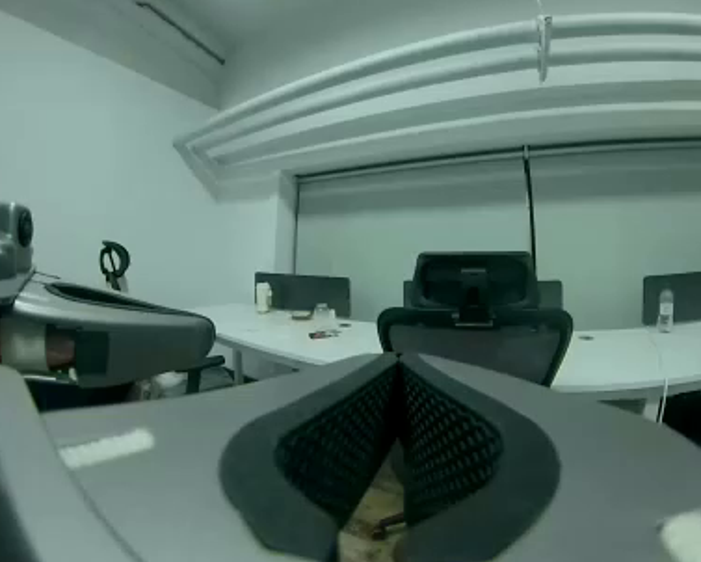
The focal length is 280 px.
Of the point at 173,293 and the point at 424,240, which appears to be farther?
the point at 173,293

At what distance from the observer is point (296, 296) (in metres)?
1.763

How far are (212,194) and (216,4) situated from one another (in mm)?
1696

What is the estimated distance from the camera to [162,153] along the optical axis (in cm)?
196.9

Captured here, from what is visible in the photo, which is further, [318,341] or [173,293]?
[173,293]

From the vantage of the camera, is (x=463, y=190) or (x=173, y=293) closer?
(x=463, y=190)

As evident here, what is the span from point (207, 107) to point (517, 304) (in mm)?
2874

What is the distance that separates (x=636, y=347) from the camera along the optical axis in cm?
72.6

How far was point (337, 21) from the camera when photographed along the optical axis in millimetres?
1586

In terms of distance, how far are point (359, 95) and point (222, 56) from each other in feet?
6.877

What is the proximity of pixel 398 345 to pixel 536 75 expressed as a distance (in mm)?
1410

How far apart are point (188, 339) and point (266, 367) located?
7.081 feet

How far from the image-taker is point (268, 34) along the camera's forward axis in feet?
6.504

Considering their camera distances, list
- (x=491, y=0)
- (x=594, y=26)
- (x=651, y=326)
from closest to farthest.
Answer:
(x=594, y=26) < (x=651, y=326) < (x=491, y=0)

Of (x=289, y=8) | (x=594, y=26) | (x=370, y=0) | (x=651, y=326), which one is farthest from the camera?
(x=289, y=8)

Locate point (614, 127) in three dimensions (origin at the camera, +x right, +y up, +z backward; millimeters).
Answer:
(1295, 714, -874)

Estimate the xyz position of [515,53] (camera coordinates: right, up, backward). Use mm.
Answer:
(676, 950, -805)

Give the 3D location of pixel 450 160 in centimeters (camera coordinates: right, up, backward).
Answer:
(59.7, 71.8, -151.3)

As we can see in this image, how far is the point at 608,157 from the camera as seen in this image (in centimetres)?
101.7

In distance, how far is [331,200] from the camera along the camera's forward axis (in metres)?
2.002

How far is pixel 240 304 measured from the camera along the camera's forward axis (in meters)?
2.065

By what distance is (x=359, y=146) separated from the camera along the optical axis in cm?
165.3

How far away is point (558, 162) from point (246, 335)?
1.847 meters
